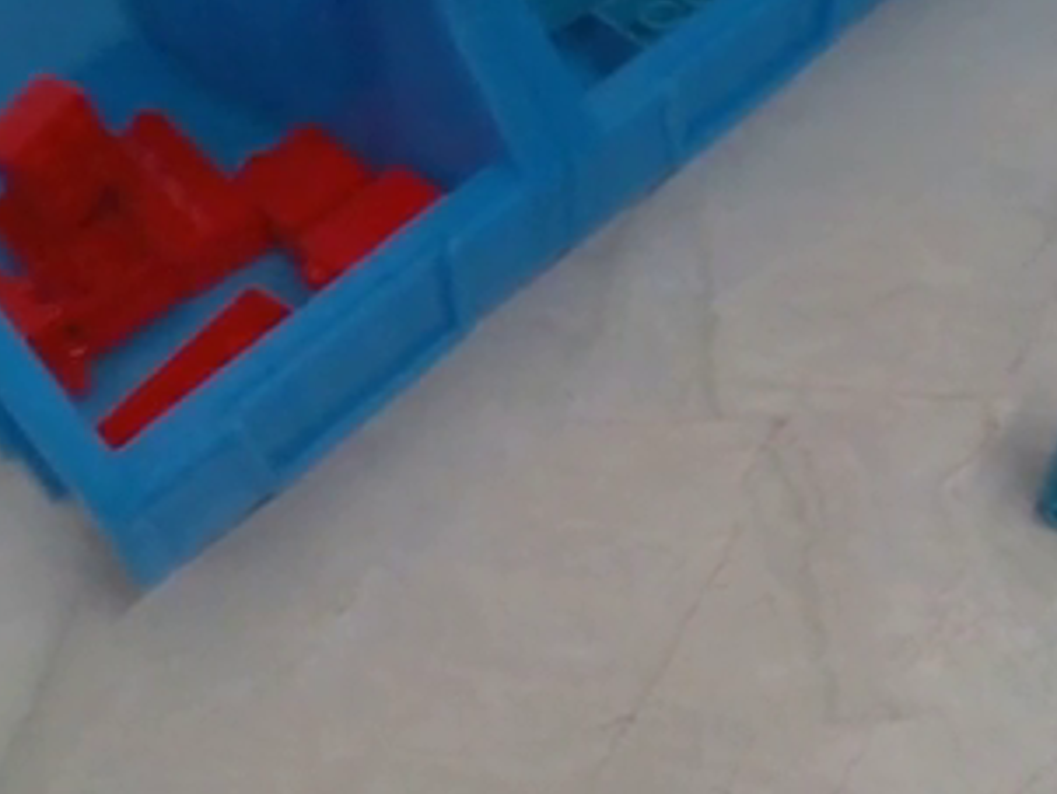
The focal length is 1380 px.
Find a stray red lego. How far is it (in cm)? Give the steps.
Pixel: (393, 197)
Endpoints: (300, 268), (426, 178)
Size in pixels = sqrt((426 - 300)^2 + (268 - 178)^2) = 155 px
Actual size: about 4.5 cm
Depth = focal length * actual size / size in pixels = 1380 * 4.5 / 155 = 40.1 cm
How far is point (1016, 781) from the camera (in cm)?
30.7
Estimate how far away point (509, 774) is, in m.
0.33
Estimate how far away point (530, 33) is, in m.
0.35
